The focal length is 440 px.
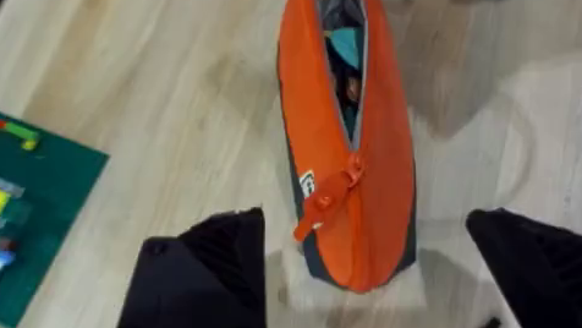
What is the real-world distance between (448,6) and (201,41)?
21.8 cm

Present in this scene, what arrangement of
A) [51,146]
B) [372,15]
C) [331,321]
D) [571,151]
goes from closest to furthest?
[372,15], [331,321], [571,151], [51,146]

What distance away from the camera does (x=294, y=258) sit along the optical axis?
0.332 meters

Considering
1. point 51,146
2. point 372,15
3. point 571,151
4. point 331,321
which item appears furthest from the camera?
point 51,146

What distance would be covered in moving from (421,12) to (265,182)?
199mm

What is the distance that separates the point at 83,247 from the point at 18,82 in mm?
185

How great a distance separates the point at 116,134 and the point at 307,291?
0.704 feet

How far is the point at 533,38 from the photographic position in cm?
37.6

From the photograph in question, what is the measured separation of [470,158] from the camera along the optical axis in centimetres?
34.5

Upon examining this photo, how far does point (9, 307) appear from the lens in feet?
1.116

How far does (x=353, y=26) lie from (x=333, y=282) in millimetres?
191

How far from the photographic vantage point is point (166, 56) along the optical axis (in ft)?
1.345

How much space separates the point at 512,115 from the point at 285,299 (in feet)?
0.730

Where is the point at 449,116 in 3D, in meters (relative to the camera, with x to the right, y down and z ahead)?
(0.124, -0.036, 0.359)

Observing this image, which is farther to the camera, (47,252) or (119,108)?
(119,108)

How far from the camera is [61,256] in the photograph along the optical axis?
0.353 meters

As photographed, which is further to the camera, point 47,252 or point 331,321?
point 47,252

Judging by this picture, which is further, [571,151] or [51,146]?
[51,146]

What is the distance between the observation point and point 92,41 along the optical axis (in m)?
0.426

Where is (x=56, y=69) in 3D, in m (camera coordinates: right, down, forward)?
(-0.224, -0.091, 0.419)

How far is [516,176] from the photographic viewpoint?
1.104ft

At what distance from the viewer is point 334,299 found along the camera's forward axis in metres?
0.319

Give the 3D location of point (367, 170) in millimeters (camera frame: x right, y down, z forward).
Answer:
(43, 4, 255)
